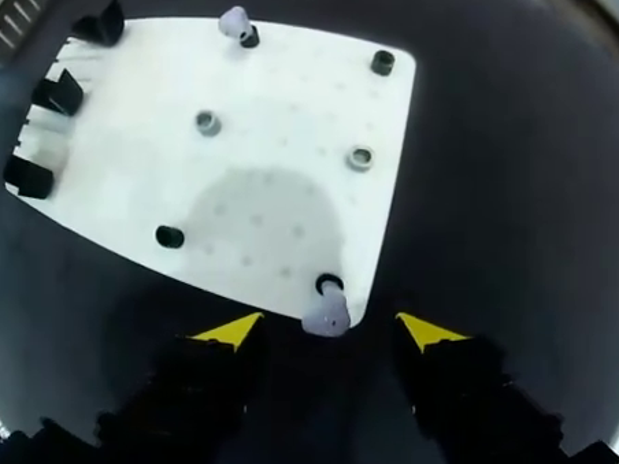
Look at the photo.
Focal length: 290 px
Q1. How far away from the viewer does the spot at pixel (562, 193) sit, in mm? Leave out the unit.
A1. 136

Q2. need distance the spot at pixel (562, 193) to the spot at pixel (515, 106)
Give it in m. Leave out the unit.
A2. 0.067

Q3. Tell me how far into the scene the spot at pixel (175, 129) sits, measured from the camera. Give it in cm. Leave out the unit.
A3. 14.1

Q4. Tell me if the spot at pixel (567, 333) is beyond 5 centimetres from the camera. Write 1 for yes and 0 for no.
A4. 1

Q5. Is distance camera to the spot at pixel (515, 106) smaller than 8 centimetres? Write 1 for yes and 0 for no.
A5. 0

